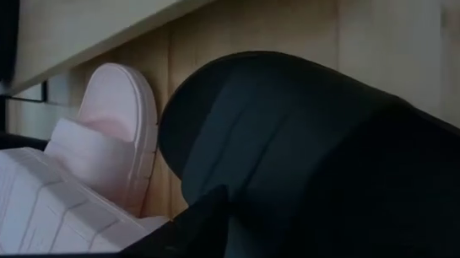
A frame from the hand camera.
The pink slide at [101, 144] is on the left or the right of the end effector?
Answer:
left
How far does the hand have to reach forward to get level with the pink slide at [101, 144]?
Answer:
roughly 100mm
